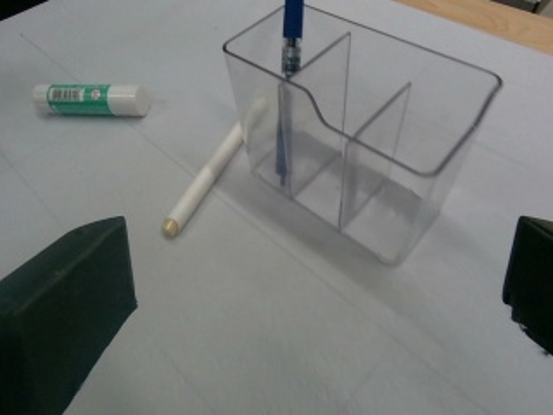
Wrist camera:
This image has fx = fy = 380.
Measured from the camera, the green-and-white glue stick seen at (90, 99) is 31 centimetres away.
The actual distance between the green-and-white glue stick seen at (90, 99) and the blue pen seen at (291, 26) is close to 19 centimetres.
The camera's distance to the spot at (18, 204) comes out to 28 centimetres.
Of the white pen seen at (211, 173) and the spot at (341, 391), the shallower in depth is the spot at (341, 391).
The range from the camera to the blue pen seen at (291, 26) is 21 centimetres.
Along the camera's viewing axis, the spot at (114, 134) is 32 centimetres out.
